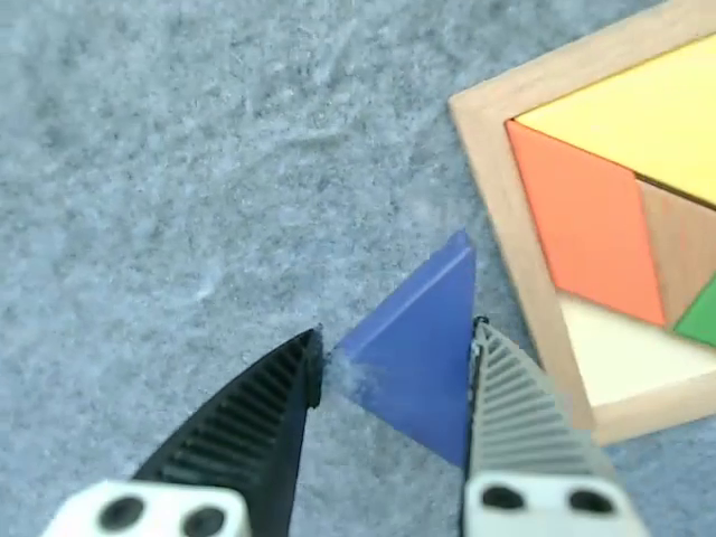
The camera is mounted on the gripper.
Query: Measured from the camera, is point (523,472) farther than point (248,321)?
Result: No
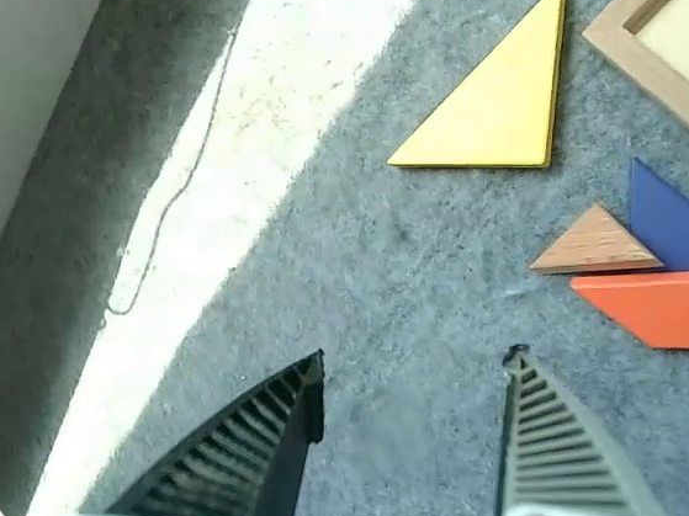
Query: Measured from the camera, is point (406,391) farther than point (114,139)?
Result: No
